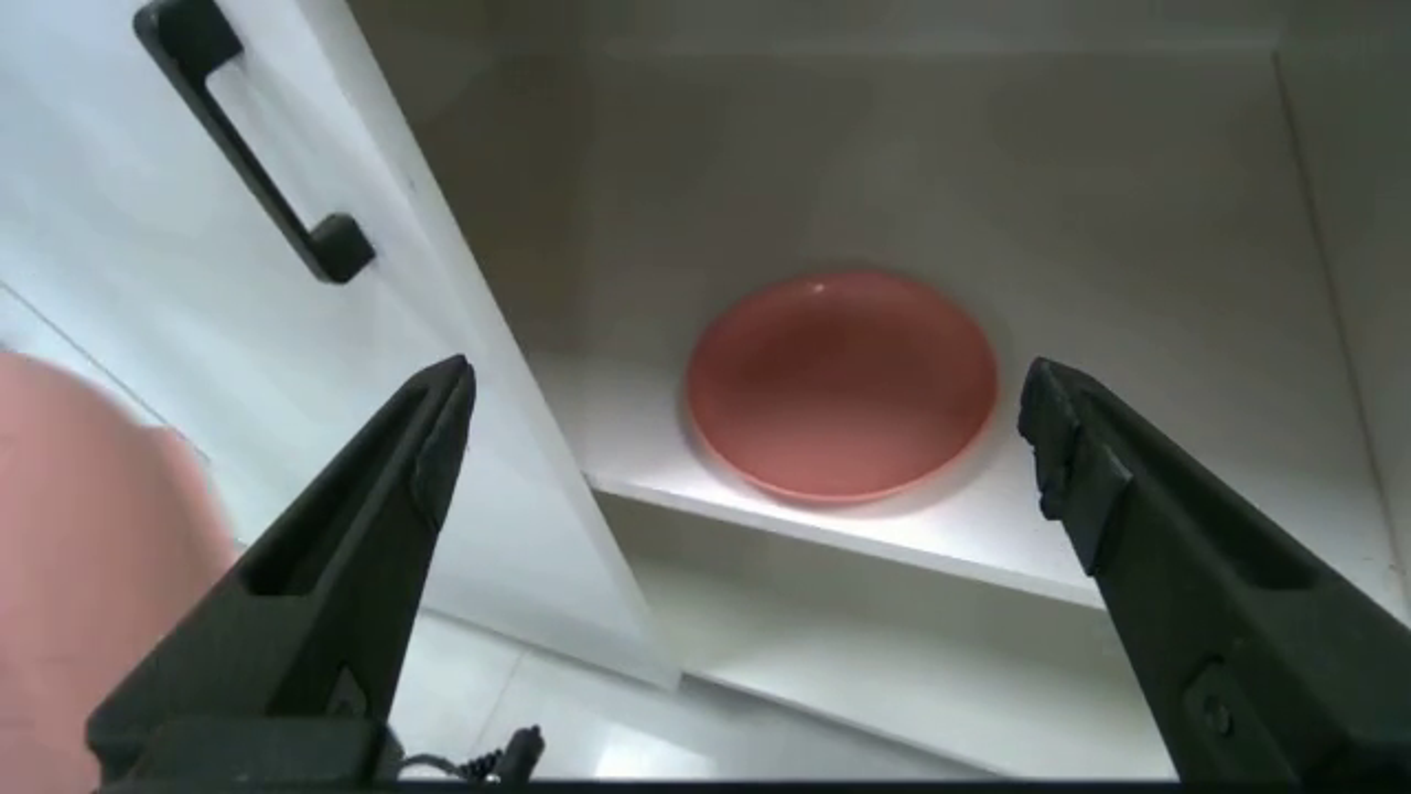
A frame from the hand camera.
For the pink plate, is its width over 100 mm? -> Yes.
Quick one: depth of the pink plate? -> Roughly 382 mm.
